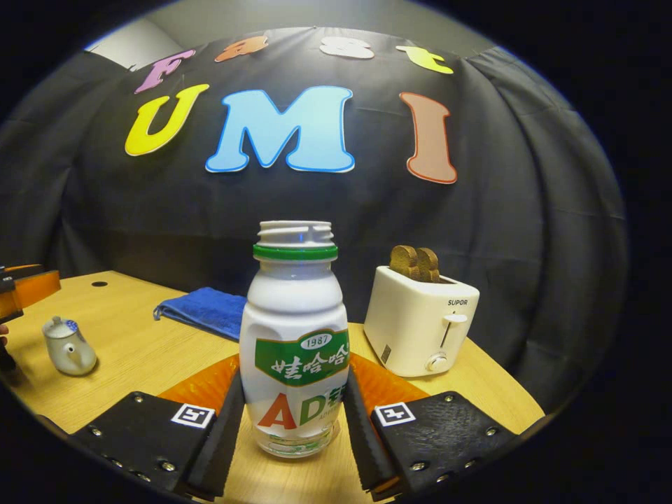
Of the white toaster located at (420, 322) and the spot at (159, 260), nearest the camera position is the white toaster located at (420, 322).
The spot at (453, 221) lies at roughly 0.486 m from the camera.
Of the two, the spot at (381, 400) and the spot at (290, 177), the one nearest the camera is the spot at (381, 400).
